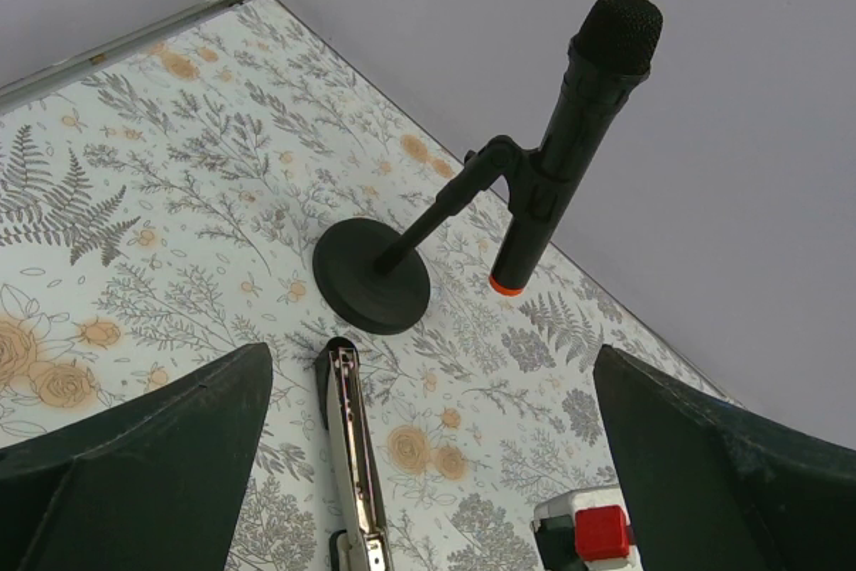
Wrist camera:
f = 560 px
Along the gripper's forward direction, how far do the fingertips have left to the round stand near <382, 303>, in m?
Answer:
About 0.219 m along the axis.
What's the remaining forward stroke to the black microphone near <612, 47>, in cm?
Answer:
I'd say 21.9 cm.
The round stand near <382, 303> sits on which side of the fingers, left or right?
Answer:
Pretty sure it's left.
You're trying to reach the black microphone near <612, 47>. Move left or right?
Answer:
That's right.
